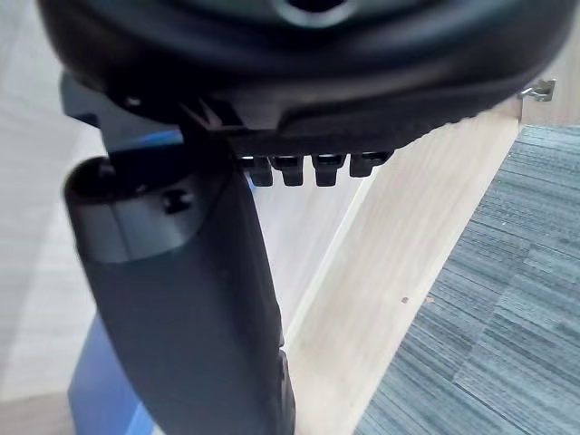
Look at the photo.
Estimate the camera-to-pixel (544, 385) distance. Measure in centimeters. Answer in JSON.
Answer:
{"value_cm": 46.7}
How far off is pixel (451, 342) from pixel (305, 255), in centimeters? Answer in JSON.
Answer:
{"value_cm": 48.7}
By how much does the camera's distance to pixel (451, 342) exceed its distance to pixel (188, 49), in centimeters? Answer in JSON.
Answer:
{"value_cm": 52.3}
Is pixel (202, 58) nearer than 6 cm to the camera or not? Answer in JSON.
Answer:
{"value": true}
